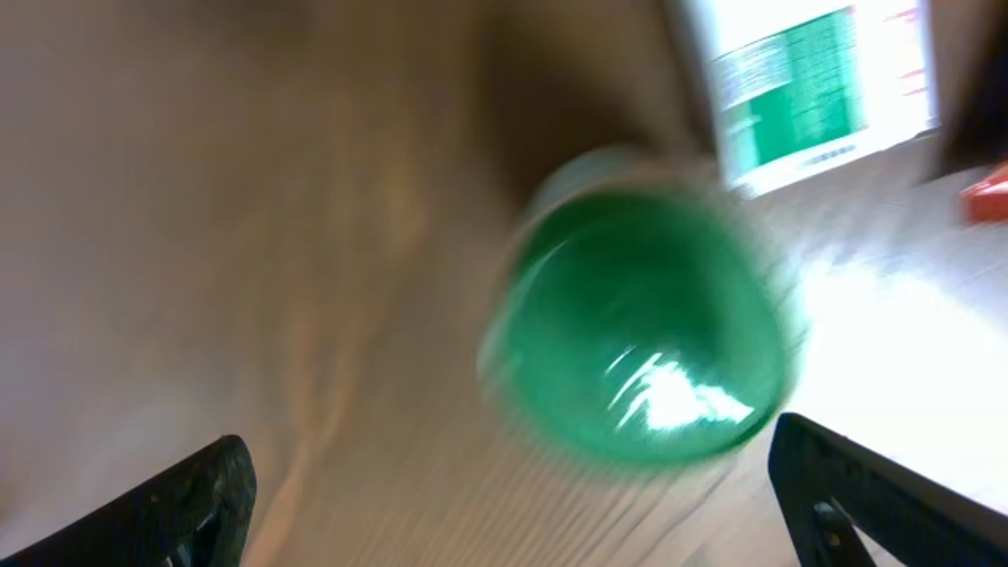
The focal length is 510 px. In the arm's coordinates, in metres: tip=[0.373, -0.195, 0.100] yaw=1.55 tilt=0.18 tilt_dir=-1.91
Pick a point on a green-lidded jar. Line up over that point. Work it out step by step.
Green-lidded jar: pixel (641, 344)
Spot straight below the gripper: (519, 386)
Offset right in the picture ≈ 0.027 m
Offset up in the picture ≈ 0.014 m
Picture right, in the arm's axes = (cos(yaw), sin(yaw)) = (cos(1.55), sin(1.55)) = (0.021, 1.000)
Picture up, in the arm's axes = (-sin(yaw), cos(yaw)) = (-1.000, 0.021)
Move = offset right × picture right + offset up × picture up = 0.027 × (0.021, 1.000) + 0.014 × (-1.000, 0.021) = (-0.013, 0.027) m
Goal = tip + move = (0.373, -0.195) + (-0.013, 0.027) = (0.360, -0.168) m
Length of the move = √((-0.013)² + 0.027²) = 0.030 m
Lined up before the move (within 0.02 m)? 0.030 ≥ 0.02, so no
